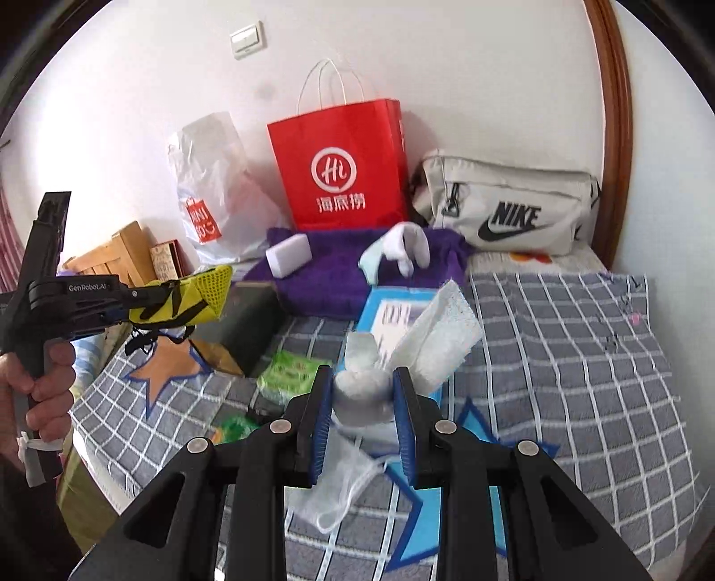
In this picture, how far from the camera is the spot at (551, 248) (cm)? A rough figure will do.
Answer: 42
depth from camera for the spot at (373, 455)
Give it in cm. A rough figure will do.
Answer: 22
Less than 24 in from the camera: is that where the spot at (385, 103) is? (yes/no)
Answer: yes
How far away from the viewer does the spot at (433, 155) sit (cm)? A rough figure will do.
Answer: 42
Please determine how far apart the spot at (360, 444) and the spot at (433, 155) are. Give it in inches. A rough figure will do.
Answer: 18
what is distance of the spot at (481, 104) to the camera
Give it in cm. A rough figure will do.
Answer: 41
